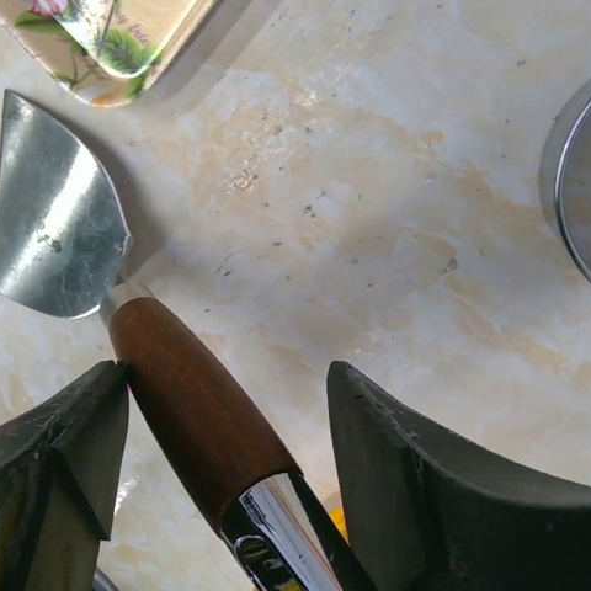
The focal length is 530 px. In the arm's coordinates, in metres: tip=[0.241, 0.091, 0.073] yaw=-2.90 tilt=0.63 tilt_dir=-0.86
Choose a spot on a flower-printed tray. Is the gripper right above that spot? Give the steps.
Flower-printed tray: pixel (104, 43)
Going straight down, the gripper lands at: (226, 372)
Error right in the image ≈ -0.066 m
Error up in the image ≈ 0.095 m
Image right, in the arm's axes = (cos(yaw), sin(yaw)) = (cos(-2.90), sin(-2.90)) = (-0.971, -0.239)
Image up, in the arm's axes = (-sin(yaw), cos(yaw)) = (0.239, -0.971)
Move = error right × image right + error up × image up = -0.066 × (-0.971, -0.239) + 0.095 × (0.239, -0.971) = (0.087, -0.076) m
Goal = tip + move = (0.241, 0.091) + (0.087, -0.076) = (0.328, 0.015) m
Distance to move = √(0.087² + (-0.076)²) = 0.116 m
Lined up (within 0.02 m)? 0.116 ≥ 0.02, so no
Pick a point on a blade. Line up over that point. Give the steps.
Blade: pixel (60, 228)
Going straight down, the gripper lands at: (226, 372)
Error right in the image ≈ -0.097 m
Error up in the image ≈ 0.024 m
Image right, in the arm's axes = (cos(yaw), sin(yaw)) = (cos(-2.90), sin(-2.90)) = (-0.971, -0.239)
Image up, in the arm's axes = (-sin(yaw), cos(yaw)) = (0.239, -0.971)
Move = error right × image right + error up × image up = -0.097 × (-0.971, -0.239) + 0.024 × (0.239, -0.971) = (0.100, 0.000) m
Goal = tip + move = (0.241, 0.091) + (0.100, 0.000) = (0.341, 0.091) m
Distance to move = √(0.100² + 0.000²) = 0.100 m
Already lined up (within 0.02 m)? 0.100 ≥ 0.02, so no
